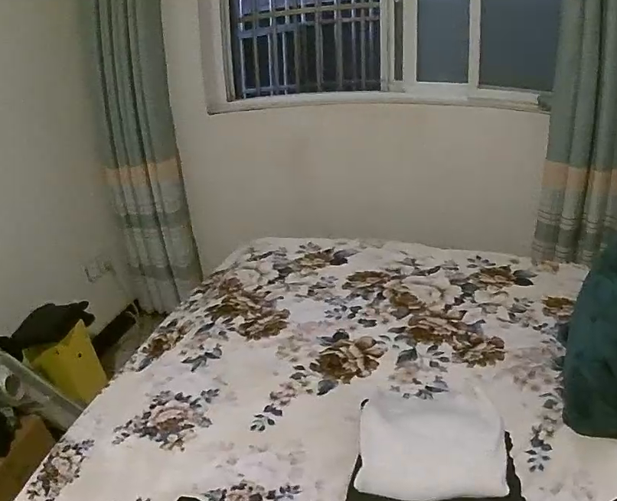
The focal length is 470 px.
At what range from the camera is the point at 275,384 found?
1.02 metres

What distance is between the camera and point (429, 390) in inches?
36.90

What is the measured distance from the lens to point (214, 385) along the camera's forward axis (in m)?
1.04

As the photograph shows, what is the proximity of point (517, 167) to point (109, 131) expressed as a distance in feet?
5.47

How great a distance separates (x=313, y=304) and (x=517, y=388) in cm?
60.9

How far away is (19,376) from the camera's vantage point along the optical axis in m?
1.36

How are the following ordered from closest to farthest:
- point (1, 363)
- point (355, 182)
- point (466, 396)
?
point (466, 396), point (1, 363), point (355, 182)

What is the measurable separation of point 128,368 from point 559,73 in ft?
5.01

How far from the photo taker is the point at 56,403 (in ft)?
4.89

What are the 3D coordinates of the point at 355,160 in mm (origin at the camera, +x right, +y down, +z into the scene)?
(165, -341, 1740)

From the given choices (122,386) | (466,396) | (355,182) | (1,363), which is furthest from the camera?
(355,182)

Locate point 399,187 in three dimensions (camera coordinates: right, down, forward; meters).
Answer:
(0.327, -0.240, 1.709)

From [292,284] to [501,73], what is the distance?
3.474 ft

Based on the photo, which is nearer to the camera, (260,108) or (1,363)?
(1,363)

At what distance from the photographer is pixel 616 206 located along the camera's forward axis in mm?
1378

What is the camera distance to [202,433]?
0.90m

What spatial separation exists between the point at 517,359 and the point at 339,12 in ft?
4.77

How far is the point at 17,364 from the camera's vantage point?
4.435ft

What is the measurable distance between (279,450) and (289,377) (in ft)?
0.71

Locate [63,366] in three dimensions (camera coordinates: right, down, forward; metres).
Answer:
(-0.939, 0.369, 1.565)

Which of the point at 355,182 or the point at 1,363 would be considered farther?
the point at 355,182

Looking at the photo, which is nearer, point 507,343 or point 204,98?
point 507,343

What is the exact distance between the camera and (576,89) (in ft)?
4.11
